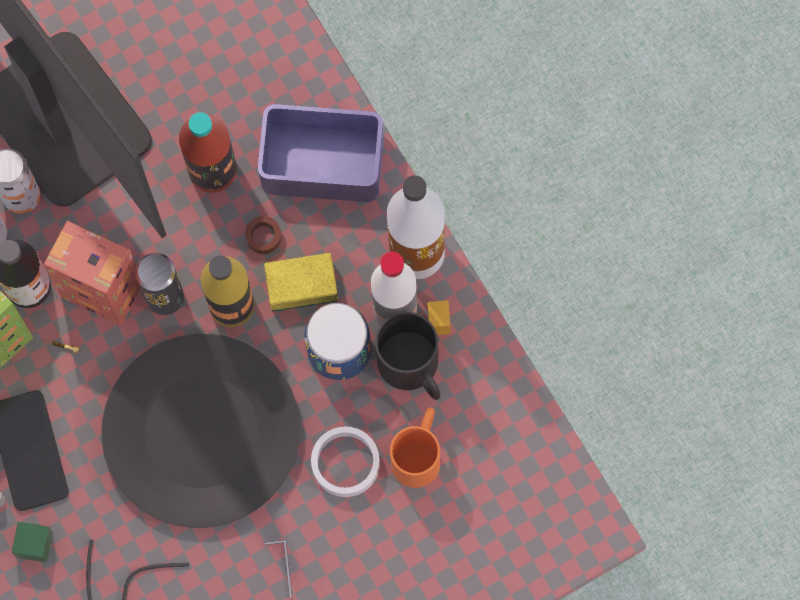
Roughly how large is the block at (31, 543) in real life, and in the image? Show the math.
Physical size ~ 4.6 cm
Edges: (28, 559), (35, 524)
Size in the image = sqrt((35 - 28)**2 + (559 - 524)**2) = 36 px
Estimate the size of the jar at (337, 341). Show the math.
Physical size ~ 8.7 cm
Edges: (305, 341), (370, 341)
Size in the image = 370 - 305 = 65 px
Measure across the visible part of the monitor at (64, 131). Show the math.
Physical size ~ 16.3 cm
Edges: (26, 161), (118, 91)
Size in the image = sqrt((118 - 26)**2 + (161 - 91)**2) = 116 px
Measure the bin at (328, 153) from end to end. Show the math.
Physical size ~ 17.0 cm
Edges: (260, 148), (381, 157)
Size in the image = sqrt((381 - 260)**2 + (157 - 148)**2) = 121 px
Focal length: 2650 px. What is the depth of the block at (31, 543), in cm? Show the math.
Distance = focal length * physical size / size in the image = 2650 * 4.6 / 36 = 338.6 cm
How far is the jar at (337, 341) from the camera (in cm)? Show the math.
Distance = focal length * physical size / size in the image = 2650 * 8.7 / 65 = 354.7 cm
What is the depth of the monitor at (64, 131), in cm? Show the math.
Distance = focal length * physical size / size in the image = 2650 * 16.3 / 116 = 372.4 cm
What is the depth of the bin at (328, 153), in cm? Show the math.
Distance = focal length * physical size / size in the image = 2650 * 17.0 / 121 = 372.3 cm
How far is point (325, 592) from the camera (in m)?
3.542
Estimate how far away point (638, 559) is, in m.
4.261
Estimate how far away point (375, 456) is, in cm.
356.6
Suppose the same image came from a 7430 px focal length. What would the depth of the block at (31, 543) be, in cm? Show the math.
Distance = focal length * physical size / size in the image = 7430 * 4.6 / 36 = 949.4 cm
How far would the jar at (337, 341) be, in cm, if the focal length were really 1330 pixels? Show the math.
Distance = focal length * physical size / size in the image = 1330 * 8.7 / 65 = 178.0 cm
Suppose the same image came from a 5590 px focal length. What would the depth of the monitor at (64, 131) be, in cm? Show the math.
Distance = focal length * physical size / size in the image = 5590 * 16.3 / 116 = 785.5 cm
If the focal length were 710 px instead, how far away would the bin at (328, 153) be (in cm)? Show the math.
Distance = focal length * physical size / size in the image = 710 * 17.0 / 121 = 99.8 cm
